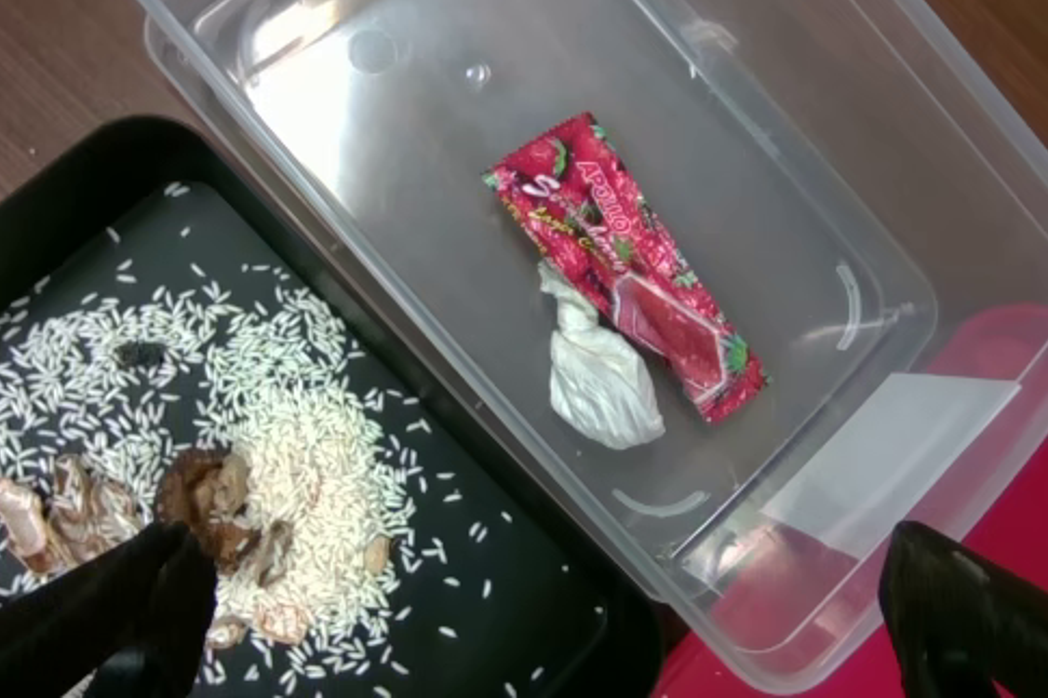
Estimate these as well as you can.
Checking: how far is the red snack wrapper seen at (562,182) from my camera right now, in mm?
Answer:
280 millimetres
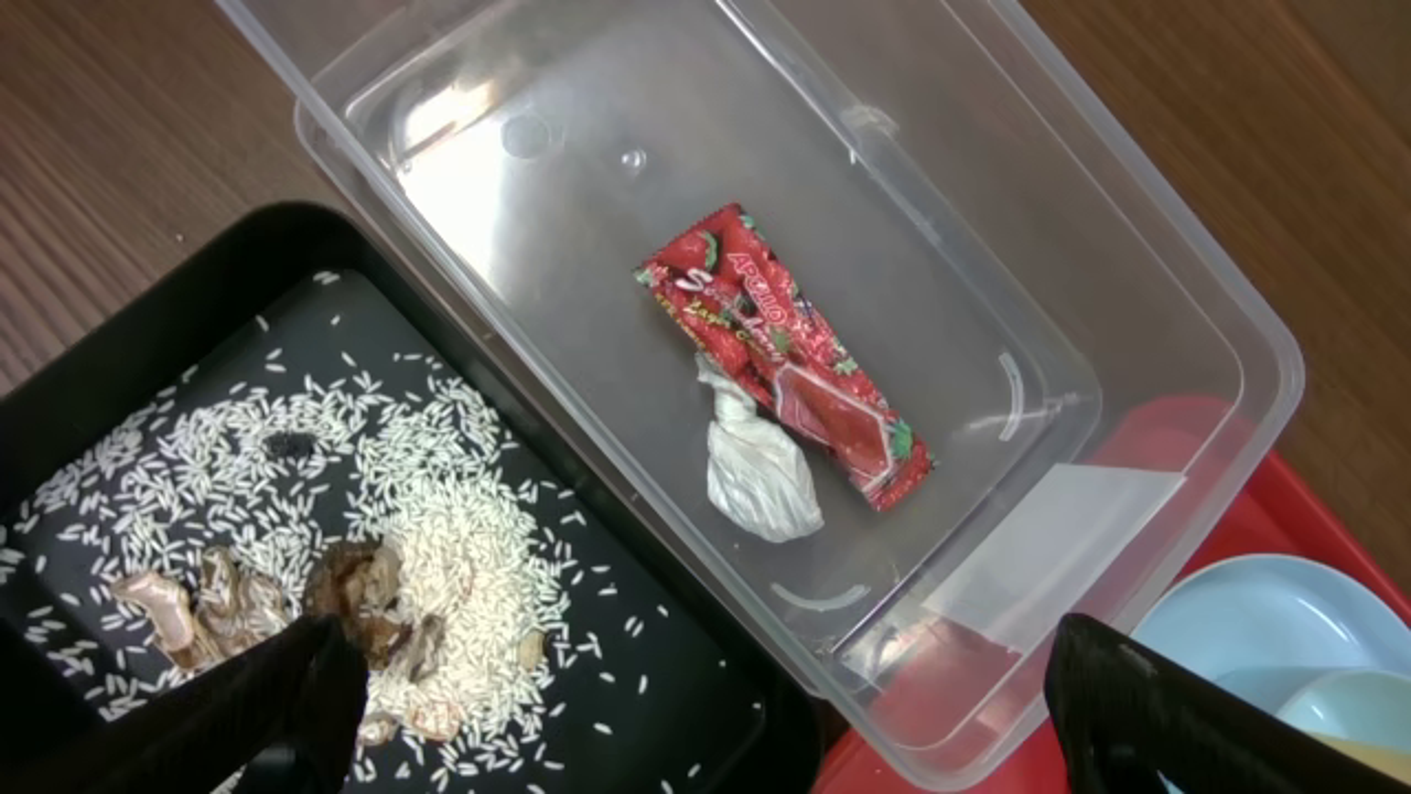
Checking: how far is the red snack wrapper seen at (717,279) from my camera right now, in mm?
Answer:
281 millimetres
